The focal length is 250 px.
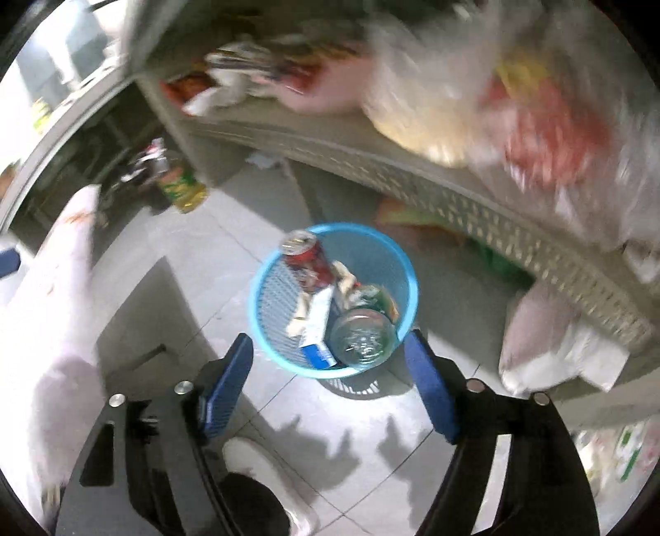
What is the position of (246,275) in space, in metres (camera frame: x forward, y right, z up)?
(0.711, -0.231, -0.008)

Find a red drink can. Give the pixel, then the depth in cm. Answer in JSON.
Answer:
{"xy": [307, 258], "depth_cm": 38.5}

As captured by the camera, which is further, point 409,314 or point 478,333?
point 478,333

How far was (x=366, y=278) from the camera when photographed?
48.4 centimetres

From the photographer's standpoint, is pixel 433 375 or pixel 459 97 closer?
pixel 433 375

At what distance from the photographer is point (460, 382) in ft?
0.25

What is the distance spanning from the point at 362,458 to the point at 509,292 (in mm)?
485

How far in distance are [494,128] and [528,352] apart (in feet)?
1.25

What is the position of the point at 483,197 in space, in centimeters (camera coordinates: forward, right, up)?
(19.5, 14.5, 6.9)

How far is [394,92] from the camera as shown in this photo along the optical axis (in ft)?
0.68

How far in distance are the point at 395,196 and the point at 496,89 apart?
18.1cm

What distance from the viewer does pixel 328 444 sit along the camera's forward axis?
0.43 meters

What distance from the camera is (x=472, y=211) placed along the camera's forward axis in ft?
0.71

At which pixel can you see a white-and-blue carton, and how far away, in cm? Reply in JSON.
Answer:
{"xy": [317, 334], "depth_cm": 32.5}

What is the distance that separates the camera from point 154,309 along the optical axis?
75.2cm

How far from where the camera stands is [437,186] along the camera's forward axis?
0.23 m

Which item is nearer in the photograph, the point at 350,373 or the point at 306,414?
the point at 350,373

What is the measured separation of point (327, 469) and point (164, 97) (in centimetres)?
122.9

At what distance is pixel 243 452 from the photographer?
414 mm

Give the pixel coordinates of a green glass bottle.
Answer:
[363, 334]
